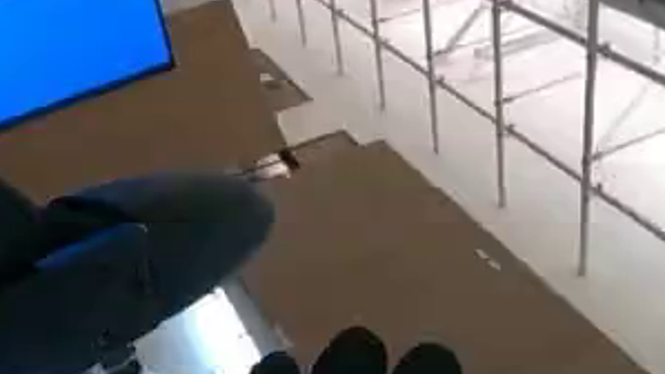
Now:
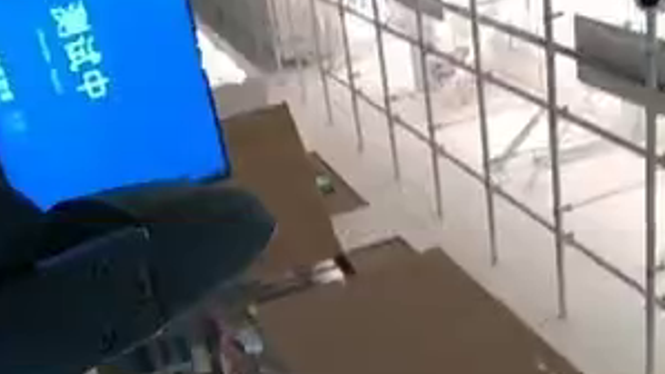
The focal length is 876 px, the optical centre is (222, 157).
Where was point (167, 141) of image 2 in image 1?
[108, 32]
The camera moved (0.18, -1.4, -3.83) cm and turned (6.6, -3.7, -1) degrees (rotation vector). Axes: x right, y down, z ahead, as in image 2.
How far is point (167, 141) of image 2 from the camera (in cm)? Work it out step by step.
In image 1: (108, 32)
Lens distortion: small
Corrected for the turn = (108, 32) rotated by (-6.6, 3.7, 1) degrees = (167, 133)
Shift in y = 133 - 141 = -8 px, too small to triangulate
Depth by eye ~ 155.8 cm
